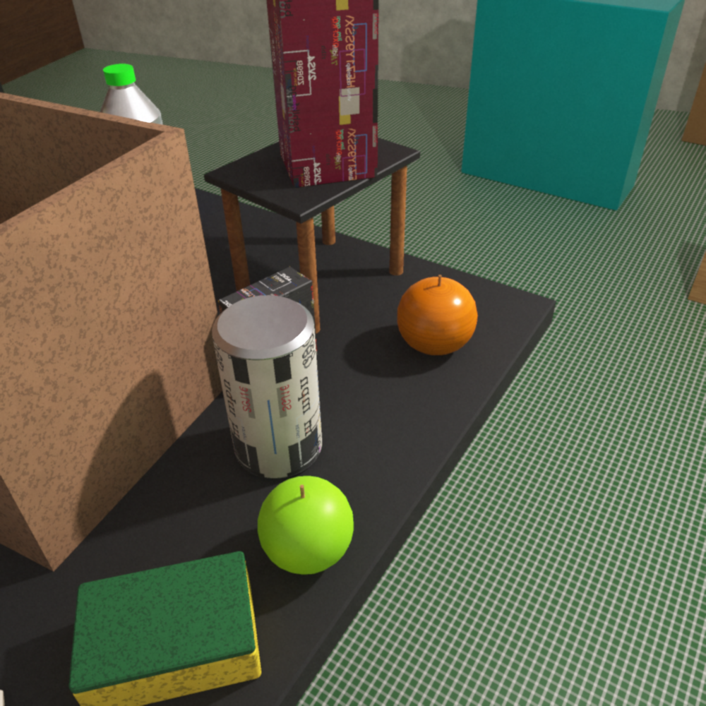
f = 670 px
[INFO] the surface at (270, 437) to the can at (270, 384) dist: 4.9 centimeters
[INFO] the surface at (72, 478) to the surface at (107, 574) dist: 6.7 centimeters
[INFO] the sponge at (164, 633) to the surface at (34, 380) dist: 15.7 centimeters
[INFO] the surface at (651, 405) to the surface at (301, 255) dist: 143.5 centimeters
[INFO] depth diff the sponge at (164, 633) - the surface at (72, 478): -6.2 centimeters
